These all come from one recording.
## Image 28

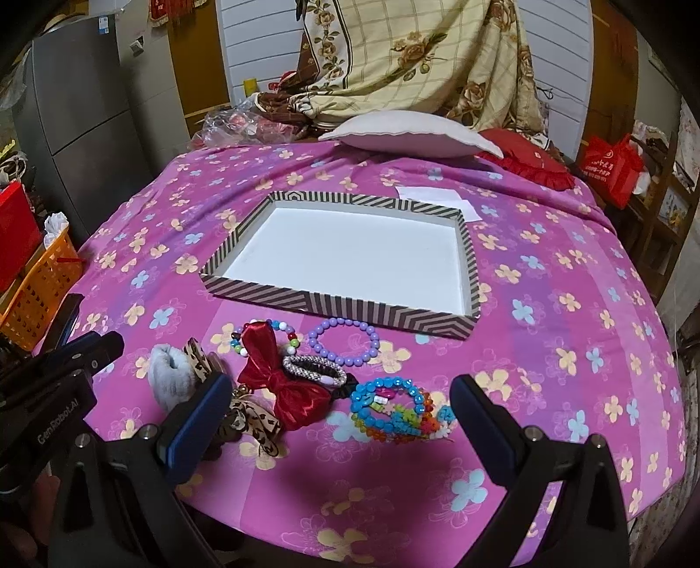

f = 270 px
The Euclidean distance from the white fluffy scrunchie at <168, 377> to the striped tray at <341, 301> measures 0.187 metres.
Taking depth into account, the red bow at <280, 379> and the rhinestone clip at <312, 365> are 0.033 metres apart.
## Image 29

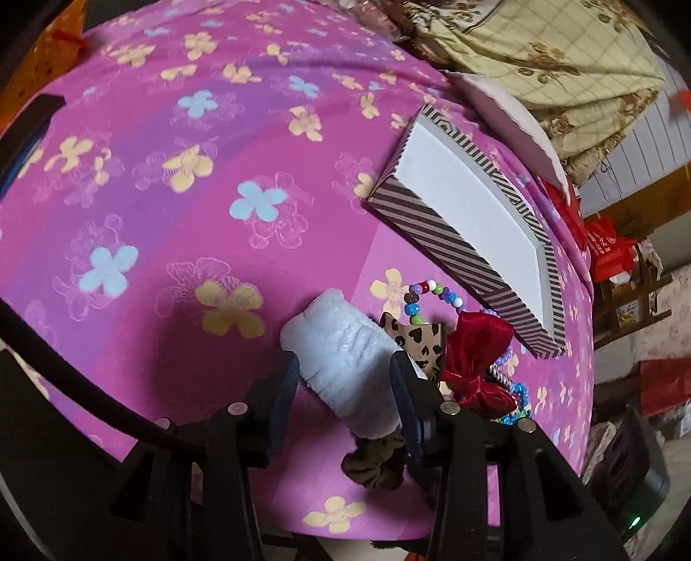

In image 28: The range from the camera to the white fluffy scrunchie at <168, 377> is 0.207 metres.
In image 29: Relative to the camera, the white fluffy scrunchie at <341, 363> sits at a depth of 0.130 metres.
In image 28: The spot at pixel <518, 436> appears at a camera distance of 0.062 metres.
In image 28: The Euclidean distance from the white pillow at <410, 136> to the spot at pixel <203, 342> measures 0.568 metres.
